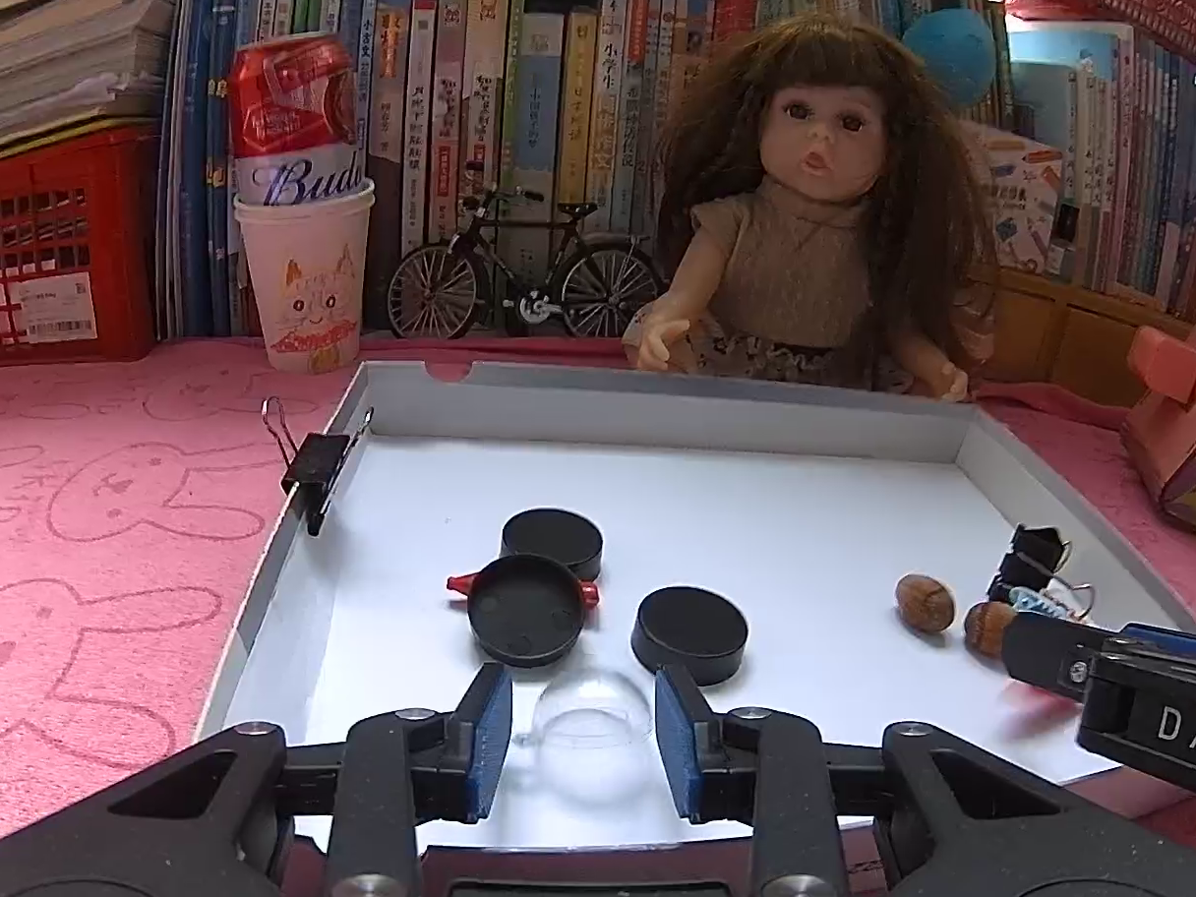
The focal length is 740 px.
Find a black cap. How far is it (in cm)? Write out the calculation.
Location: (688, 634)
Opposite edges: (635, 621), (745, 648)
Span in pixels = √((745 - 635)² + (648 - 621)²) = 113 px
Real span ≈ 3.3 cm
Depth = focal length × real span / span in pixels = 740 × 3.3 / 113 = 21.6 cm
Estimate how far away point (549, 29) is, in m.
0.39
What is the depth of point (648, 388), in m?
0.32
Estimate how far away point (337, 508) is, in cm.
25.3
